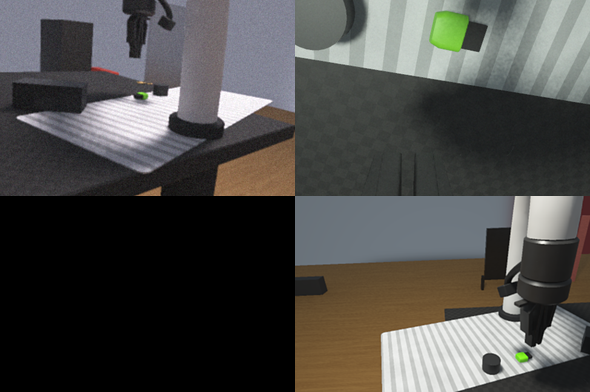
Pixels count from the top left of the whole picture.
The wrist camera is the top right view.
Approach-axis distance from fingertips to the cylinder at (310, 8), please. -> 60 mm
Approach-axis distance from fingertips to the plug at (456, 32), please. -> 77 mm
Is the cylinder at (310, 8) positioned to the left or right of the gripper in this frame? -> left
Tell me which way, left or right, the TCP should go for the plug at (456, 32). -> right
